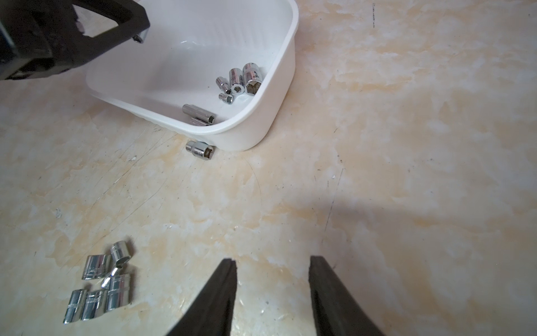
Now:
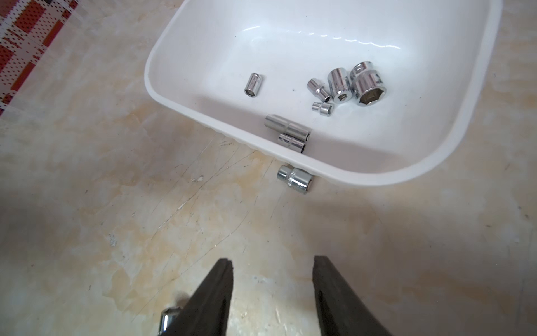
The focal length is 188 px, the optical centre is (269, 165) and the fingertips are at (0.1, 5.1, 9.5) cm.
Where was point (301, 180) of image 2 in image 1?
[200, 149]
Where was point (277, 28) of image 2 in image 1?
[202, 41]
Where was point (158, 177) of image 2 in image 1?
[101, 160]
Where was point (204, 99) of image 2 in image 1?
[142, 96]
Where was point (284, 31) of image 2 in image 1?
[206, 43]
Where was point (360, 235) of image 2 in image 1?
[241, 186]
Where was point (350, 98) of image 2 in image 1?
[243, 90]
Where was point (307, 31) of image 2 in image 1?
[221, 43]
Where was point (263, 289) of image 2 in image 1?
[170, 232]
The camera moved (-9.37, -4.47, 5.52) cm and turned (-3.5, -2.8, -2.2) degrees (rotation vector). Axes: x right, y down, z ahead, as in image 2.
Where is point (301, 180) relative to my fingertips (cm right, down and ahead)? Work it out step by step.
In image 1: (200, 149)
Lens distortion: small
Corrected for the turn = (200, 149) rotated by (3.5, 2.8, 2.2) degrees = (211, 135)
Disparity in x = 211 - 301 = -90 px
Pixels from centre = 211 - 269 = -58 px
Depth = (focal length × move right - pixels from centre × move ahead) / disparity = (188 × (-9.37) - (-58) × 5.52) / (-90) = (-1761.56 - (-320.16)) / (-90) = -1441.4 / (-90) = 16.0 cm
Right of the camera = (x - centre x) × depth / focal length = (301 - 269) × 16.0 / 188 = 2.7 cm
Down from the camera = (y - centre y) × depth / focal length = (180 - 165) × 16.0 / 188 = 1.3 cm
Offset = (right, down, depth) - fingertips = (2.7, 1.3, 16.0) - (0.1, 5.1, 9.5) = (2.6, -3.8, 6.5) cm
Would closing now pinch that exact spot? no
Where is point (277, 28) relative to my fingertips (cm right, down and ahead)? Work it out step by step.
In image 1: (202, 41)
Lens distortion: small
Corrected for the turn = (202, 41) rotated by (3.5, 2.8, 2.2) degrees = (215, 24)
Disparity in x = 215 - 277 = -62 px
Pixels from centre = 215 - 269 = -54 px
Depth = (focal length × move right - pixels from centre × move ahead) / disparity = (188 × (-9.37) - (-54) × 5.52) / (-62) = (-1761.56 - (-298.08)) / (-62) = -1463.48 / (-62) = 23.6 cm
Right of the camera ≈ 0.9 cm
Down from the camera ≈ -16.0 cm
Offset = (right, down, depth) - fingertips = (0.9, -16.0, 23.6) - (0.1, 5.1, 9.5) = (0.8, -21.1, 14.1) cm
Would closing now pinch that exact spot? no
